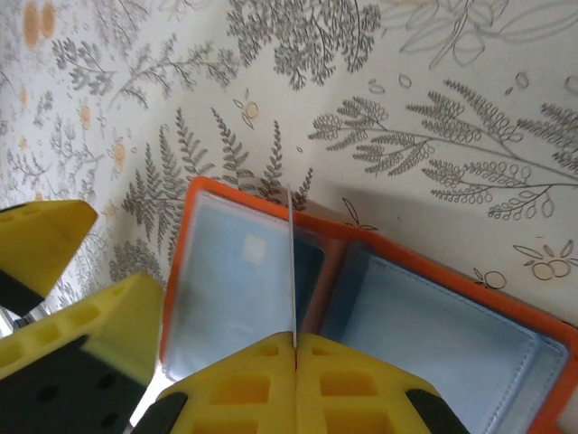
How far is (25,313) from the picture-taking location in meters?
0.209

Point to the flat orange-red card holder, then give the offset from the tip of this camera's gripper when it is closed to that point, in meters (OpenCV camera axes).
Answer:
(452, 316), offset (0.049, -0.004, 0.017)

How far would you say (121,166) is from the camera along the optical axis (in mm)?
241

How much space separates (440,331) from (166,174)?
0.167 meters

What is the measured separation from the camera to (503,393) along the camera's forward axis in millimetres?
105

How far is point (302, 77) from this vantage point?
145 mm

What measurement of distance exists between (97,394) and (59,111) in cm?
26.8

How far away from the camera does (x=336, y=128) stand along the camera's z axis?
13.8 centimetres

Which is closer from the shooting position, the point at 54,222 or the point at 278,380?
the point at 278,380

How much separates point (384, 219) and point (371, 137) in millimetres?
30

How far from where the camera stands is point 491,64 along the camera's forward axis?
0.342 feet

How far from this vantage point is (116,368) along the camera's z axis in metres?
0.121

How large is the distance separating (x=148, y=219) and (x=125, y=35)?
0.119m

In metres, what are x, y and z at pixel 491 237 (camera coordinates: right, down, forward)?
(0.062, 0.006, 0.108)

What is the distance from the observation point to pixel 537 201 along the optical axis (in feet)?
0.329

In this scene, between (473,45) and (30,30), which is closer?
(473,45)

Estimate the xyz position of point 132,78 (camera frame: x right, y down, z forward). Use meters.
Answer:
(-0.102, -0.088, 0.224)

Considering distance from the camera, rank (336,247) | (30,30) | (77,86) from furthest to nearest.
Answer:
(30,30)
(77,86)
(336,247)
